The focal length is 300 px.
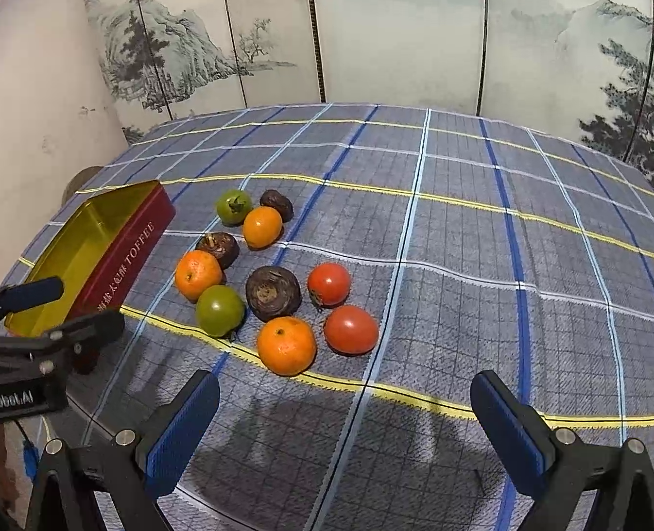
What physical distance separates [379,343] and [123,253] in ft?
0.848

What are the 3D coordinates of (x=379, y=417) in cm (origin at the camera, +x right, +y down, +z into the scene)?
(3.1, 9.0, 15.9)

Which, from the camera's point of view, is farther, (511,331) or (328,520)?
(511,331)

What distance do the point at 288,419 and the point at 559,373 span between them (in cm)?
18.8

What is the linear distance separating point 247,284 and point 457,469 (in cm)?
18.7

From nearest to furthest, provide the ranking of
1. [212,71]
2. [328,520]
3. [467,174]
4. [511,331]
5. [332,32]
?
[328,520], [511,331], [467,174], [332,32], [212,71]

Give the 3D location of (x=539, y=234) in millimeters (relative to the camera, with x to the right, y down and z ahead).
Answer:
(216, -36, 248)

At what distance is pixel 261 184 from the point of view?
0.356 m

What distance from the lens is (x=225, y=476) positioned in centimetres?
13.9

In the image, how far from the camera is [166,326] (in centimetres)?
22.4

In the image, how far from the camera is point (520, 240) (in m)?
0.245

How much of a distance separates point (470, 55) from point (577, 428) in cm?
89.5

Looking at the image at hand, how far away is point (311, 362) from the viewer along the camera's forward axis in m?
0.182

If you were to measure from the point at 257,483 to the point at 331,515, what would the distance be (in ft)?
0.153

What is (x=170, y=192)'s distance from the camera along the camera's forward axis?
38.9 centimetres

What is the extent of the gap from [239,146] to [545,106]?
0.813m

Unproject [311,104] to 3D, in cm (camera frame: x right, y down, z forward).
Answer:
(-3.8, -36.1, 59.6)

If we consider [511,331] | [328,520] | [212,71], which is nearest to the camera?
[328,520]

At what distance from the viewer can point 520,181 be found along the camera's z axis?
317 millimetres

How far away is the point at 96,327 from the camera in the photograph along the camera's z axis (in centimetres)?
11.8

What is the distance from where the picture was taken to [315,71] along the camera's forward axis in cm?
82.9

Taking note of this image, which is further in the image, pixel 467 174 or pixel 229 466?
pixel 467 174
